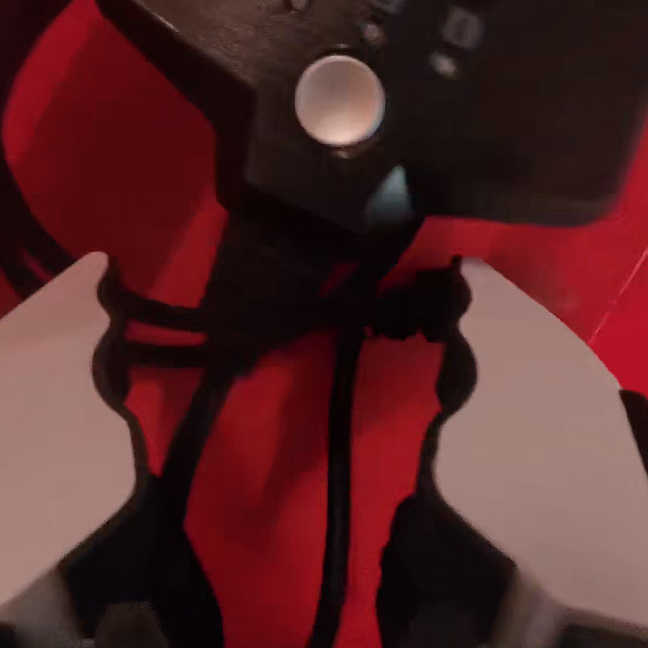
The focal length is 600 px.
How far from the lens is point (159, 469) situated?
184mm

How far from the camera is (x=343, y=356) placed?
17.7cm

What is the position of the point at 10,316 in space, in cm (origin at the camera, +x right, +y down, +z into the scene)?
(-5.4, -0.2, 9.9)

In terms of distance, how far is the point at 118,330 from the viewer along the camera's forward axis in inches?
4.55

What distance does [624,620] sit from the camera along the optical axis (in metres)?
0.064

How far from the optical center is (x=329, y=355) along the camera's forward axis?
0.187 meters

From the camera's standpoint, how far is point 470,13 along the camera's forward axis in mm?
96

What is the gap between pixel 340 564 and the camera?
0.173 metres

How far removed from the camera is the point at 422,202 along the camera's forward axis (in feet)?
0.349

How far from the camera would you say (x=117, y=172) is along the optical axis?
0.549 feet
